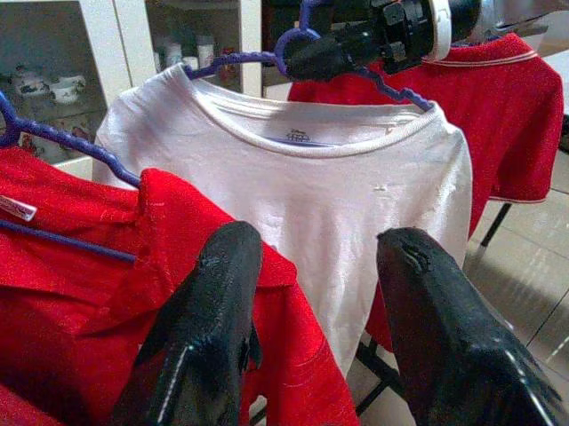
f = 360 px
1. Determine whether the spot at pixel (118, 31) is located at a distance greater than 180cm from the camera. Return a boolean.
false
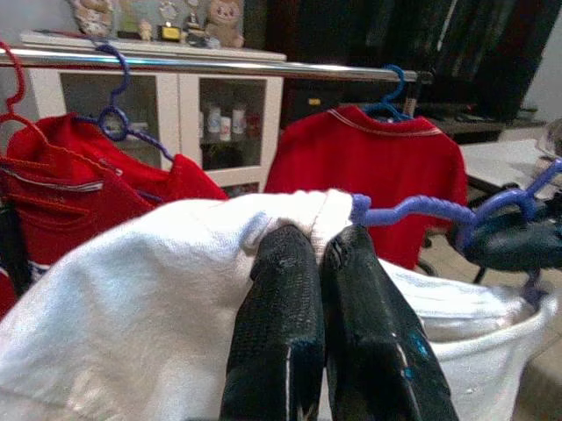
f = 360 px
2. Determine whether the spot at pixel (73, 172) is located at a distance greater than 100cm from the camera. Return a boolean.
false
